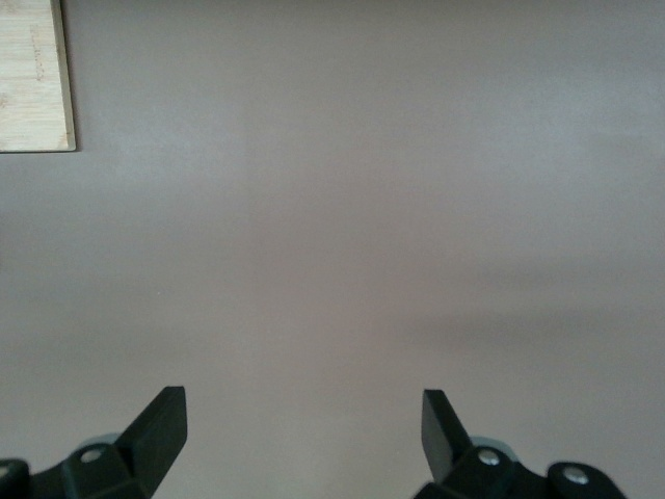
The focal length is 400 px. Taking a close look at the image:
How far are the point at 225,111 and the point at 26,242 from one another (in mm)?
348

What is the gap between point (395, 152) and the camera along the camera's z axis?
545 mm

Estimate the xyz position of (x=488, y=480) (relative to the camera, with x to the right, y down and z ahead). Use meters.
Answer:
(0.037, 0.055, 0.095)

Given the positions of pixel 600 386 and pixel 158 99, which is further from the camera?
pixel 600 386

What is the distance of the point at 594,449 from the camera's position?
608 millimetres

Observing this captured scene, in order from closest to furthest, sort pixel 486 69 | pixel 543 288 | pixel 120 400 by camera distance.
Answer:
pixel 486 69
pixel 543 288
pixel 120 400

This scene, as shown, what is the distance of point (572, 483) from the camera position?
92 mm

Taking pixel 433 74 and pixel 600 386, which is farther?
pixel 600 386

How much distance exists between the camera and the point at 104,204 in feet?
1.849

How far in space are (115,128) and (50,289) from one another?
0.256 meters

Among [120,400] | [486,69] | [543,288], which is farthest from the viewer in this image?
[120,400]

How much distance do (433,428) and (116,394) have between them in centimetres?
62.3

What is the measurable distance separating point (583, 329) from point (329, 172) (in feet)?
1.411

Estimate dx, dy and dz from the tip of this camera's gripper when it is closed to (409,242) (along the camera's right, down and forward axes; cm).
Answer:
(11.5, -7.1, 40.0)

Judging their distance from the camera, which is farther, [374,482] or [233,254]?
[374,482]

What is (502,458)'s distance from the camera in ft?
0.334

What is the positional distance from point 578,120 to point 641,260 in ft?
0.717

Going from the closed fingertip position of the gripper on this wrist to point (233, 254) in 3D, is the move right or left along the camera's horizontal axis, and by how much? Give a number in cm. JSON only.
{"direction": "left", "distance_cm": 13.4}

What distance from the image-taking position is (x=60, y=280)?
1.911 ft

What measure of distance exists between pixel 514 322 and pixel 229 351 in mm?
420

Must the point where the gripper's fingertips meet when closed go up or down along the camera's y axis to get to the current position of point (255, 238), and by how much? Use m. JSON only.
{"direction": "up", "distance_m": 0.077}

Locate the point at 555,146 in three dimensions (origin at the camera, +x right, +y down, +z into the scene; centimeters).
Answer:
(29.8, -14.2, 54.0)

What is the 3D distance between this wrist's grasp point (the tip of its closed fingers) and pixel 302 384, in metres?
0.460

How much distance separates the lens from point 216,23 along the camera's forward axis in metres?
0.523

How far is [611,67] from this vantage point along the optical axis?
0.522 metres

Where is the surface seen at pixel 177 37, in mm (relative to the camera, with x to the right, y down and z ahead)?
(-209, -282, 527)

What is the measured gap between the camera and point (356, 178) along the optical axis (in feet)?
1.809
